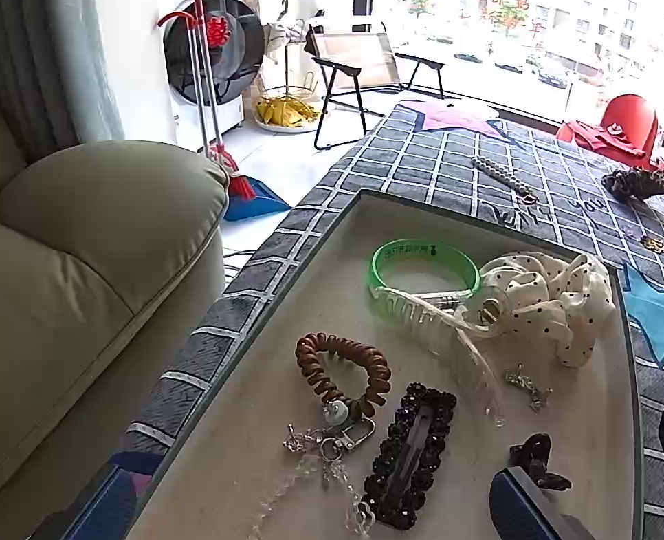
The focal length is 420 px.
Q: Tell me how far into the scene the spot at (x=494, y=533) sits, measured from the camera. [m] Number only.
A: 0.158
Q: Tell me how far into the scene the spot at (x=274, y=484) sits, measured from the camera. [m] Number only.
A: 0.175
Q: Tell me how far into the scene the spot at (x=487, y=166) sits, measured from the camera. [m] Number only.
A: 0.452
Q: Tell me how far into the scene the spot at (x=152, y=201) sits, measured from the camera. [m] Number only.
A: 0.499
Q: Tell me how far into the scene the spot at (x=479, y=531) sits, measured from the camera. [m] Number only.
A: 0.159
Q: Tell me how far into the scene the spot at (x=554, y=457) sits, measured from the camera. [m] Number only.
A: 0.189
